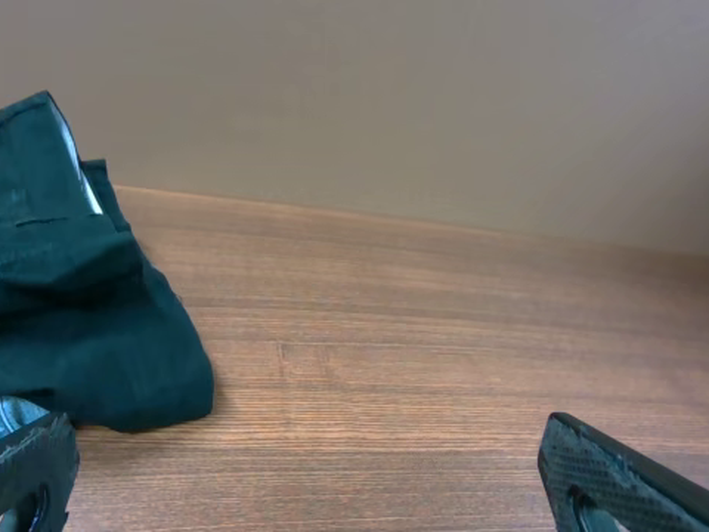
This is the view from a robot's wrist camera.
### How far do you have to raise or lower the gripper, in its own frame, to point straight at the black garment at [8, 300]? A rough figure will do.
Down by 5 centimeters

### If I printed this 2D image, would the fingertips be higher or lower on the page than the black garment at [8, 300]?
Lower

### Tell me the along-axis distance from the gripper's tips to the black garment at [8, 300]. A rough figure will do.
~14 centimeters

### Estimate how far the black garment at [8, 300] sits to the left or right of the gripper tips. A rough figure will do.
Left by 16 centimeters

